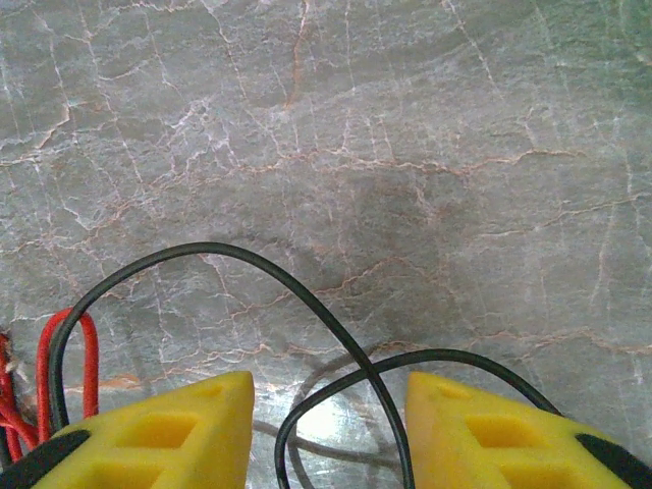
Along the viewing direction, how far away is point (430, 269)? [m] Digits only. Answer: 0.116
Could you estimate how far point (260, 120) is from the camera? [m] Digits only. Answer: 0.120
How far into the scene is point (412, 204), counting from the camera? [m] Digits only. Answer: 0.115
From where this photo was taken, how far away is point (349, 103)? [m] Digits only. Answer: 0.115
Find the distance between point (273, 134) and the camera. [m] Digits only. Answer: 0.120
